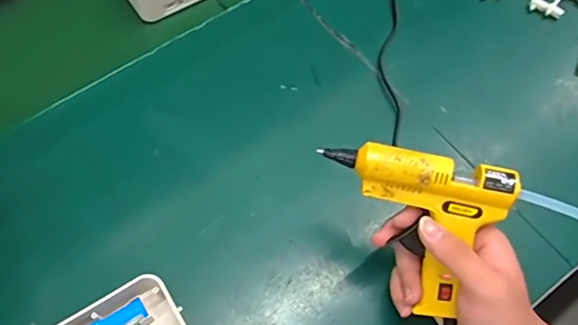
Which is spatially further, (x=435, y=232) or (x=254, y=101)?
(x=254, y=101)

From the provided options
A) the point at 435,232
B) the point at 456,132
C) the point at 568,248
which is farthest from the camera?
the point at 456,132

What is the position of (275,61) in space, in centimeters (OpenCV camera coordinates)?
(-1.6, -10.9, 56.9)

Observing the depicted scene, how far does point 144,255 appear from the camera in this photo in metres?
0.46

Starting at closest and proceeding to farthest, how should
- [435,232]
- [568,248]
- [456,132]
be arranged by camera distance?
[435,232] < [568,248] < [456,132]

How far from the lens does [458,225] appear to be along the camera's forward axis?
0.39 m

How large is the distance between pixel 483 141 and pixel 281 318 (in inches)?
10.97

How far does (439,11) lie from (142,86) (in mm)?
348

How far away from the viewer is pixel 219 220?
48.6cm

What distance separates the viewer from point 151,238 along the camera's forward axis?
18.27 inches

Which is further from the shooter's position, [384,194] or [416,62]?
[416,62]

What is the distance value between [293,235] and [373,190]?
119 mm

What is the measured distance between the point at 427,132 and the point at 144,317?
336mm

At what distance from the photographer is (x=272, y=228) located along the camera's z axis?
0.49 meters

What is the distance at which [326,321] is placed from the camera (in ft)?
1.45

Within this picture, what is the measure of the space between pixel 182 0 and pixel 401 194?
1.194 ft

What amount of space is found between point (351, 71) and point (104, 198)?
293mm

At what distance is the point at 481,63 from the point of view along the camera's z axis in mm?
585

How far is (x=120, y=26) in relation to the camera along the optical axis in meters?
0.60

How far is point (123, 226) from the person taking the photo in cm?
46.8

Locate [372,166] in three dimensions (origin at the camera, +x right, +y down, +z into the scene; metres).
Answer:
(0.061, 0.004, 0.384)

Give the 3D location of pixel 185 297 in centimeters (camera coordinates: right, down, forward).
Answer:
(-9.4, 12.3, 44.1)

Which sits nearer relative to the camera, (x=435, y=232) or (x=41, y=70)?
(x=435, y=232)
